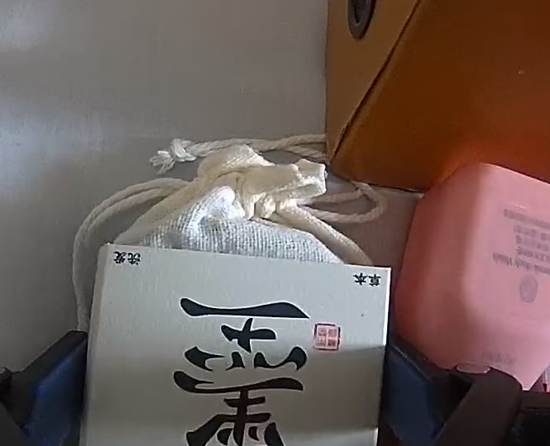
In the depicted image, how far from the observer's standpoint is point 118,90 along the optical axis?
17.6 centimetres

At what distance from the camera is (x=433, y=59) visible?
4.56 inches

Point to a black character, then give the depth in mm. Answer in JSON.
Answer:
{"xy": [246, 389], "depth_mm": 132}

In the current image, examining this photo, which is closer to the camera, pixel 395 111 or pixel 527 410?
pixel 527 410

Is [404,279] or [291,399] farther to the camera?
[404,279]

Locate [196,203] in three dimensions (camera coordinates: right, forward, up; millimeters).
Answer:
(-18, 141, 4)

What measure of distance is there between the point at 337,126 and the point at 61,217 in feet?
0.26

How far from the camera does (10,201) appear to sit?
16.0 cm

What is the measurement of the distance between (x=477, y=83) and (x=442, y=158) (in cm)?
3.6

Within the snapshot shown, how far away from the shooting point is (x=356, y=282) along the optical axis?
0.465 feet

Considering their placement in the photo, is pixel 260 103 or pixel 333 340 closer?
pixel 333 340

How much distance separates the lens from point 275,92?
0.18 meters

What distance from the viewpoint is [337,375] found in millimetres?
136

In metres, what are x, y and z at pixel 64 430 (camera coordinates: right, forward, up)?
(-0.043, 0.119, -0.044)

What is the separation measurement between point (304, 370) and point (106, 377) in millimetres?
44

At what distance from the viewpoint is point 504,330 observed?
138mm

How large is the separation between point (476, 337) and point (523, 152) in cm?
4.8

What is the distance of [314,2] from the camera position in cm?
19.9

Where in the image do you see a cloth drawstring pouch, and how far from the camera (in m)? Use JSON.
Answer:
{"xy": [241, 215], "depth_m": 0.144}
